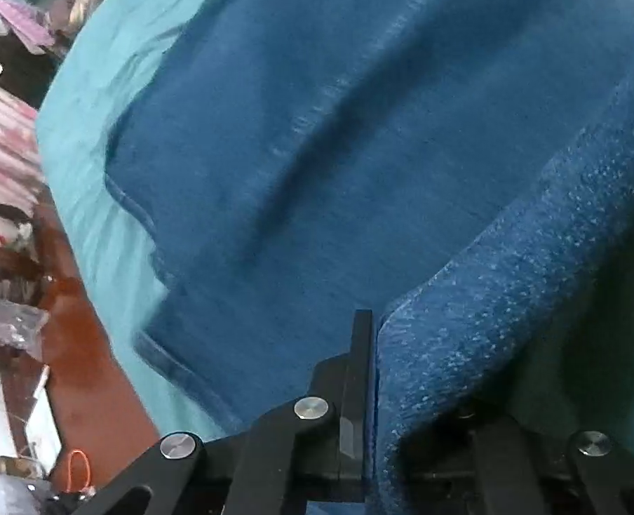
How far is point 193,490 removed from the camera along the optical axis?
0.222 feet

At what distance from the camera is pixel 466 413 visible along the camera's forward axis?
8.1cm

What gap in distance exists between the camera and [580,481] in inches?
2.23

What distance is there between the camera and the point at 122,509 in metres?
0.06

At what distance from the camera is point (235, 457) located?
0.251 ft

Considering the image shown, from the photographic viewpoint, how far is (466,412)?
0.268 ft

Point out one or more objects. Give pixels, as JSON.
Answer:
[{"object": "jeans", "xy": [384, 55]}]

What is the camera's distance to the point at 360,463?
0.244ft

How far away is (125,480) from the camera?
2.62 inches
